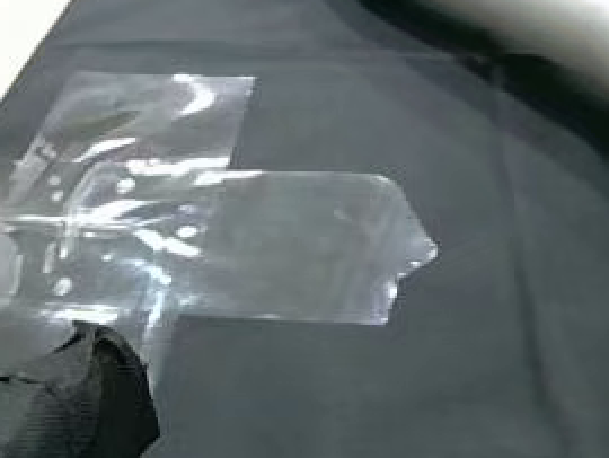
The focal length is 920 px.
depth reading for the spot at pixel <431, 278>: 0.206 m
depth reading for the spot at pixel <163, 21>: 0.312 m
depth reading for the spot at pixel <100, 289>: 0.214 m
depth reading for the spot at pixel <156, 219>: 0.232 m
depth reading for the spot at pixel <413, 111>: 0.260 m
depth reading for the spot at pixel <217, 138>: 0.257 m
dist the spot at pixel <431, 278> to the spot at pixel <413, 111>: 0.070 m
